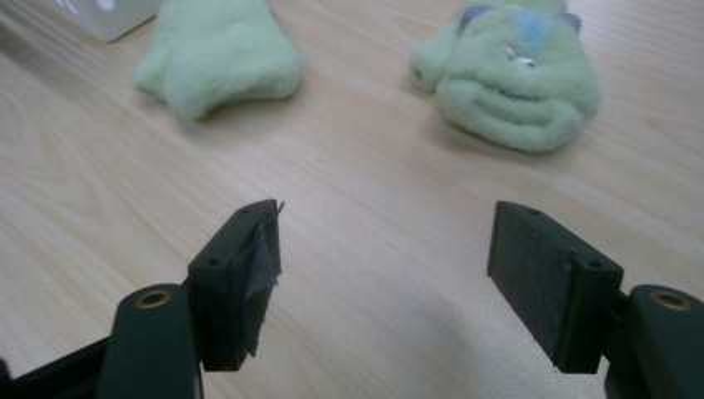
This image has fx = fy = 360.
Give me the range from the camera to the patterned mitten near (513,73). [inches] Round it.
6 inches
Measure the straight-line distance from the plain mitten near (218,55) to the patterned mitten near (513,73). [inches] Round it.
5 inches
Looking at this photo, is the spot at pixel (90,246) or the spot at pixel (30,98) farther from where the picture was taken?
The spot at pixel (30,98)
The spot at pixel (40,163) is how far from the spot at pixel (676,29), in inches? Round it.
14 inches
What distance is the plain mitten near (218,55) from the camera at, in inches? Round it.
7 inches
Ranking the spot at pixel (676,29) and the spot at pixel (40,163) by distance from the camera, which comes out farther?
The spot at pixel (676,29)
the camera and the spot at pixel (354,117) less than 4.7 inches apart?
No
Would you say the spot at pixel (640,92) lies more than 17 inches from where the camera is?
No
